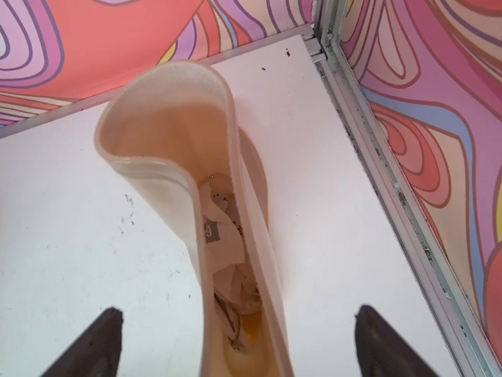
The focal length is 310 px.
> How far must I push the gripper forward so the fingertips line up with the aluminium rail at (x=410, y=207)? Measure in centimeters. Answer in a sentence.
It's 27.0 centimeters.
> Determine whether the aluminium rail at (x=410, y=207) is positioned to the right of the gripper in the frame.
Yes.
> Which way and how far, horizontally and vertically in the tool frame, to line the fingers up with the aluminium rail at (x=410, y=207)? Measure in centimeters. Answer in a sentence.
Move 22.2 centimeters to the right and 15.7 centimeters down.
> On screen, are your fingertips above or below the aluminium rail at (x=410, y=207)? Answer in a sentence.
In the image, the fingertips are below the aluminium rail at (x=410, y=207).
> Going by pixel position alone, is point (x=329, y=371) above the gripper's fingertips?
No.
